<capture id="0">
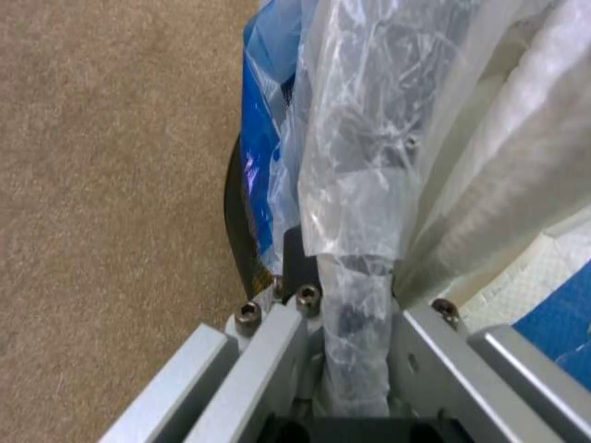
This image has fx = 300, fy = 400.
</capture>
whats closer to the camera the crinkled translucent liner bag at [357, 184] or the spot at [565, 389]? the spot at [565, 389]
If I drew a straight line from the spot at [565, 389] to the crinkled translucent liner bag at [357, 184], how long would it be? 6.1 cm
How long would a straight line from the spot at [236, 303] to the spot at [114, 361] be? 12.6 cm
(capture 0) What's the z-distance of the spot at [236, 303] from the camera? 34.6 cm
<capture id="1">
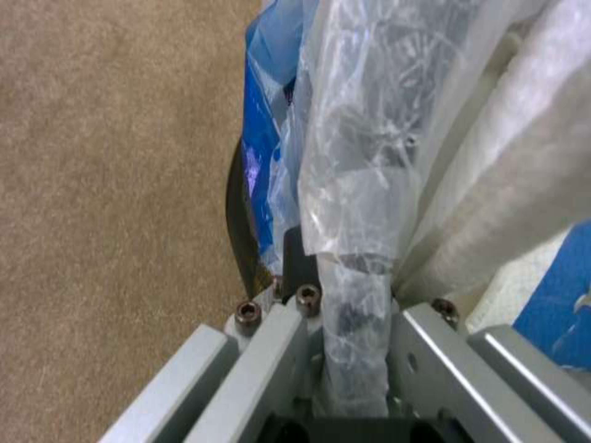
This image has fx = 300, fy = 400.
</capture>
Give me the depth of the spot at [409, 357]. 8.8 cm
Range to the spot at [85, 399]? 28.4 cm
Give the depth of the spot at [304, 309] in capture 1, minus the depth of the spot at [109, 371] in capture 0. -18.3 cm
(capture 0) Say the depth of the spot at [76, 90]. 33.4 cm
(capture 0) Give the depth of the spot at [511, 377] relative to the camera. 7.3 cm
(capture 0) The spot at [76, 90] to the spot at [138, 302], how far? 19.5 cm
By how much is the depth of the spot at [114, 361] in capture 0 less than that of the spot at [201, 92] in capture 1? 13.1 cm
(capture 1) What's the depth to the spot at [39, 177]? 32.6 cm
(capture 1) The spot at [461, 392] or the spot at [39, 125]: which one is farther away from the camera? the spot at [39, 125]
